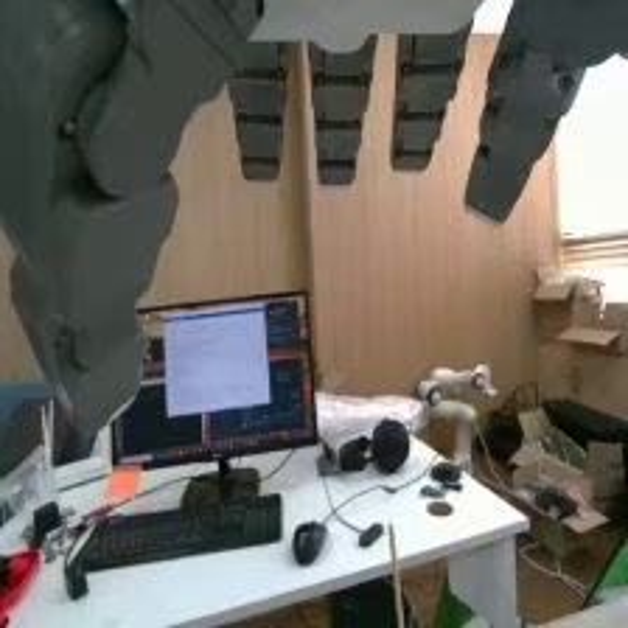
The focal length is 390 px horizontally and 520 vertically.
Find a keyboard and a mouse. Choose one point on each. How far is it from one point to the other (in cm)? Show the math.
Keyboard: pixel (135, 539), depth ≈ 82.4 cm
Mouse: pixel (309, 539), depth ≈ 75.2 cm
Offset in the image plane ≈ 37.9 cm
Depth offset = 82.4 − 75.2 = 7.2 cm
Total distance = √(offset in the image plane² + depth offset²) = √(37.9² + 7.2²) = 38.6 cm
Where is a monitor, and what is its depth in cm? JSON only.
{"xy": [186, 407], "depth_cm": 99.8}
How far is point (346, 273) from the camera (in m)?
2.602
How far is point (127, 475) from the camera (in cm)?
95.9
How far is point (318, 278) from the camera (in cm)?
255.8
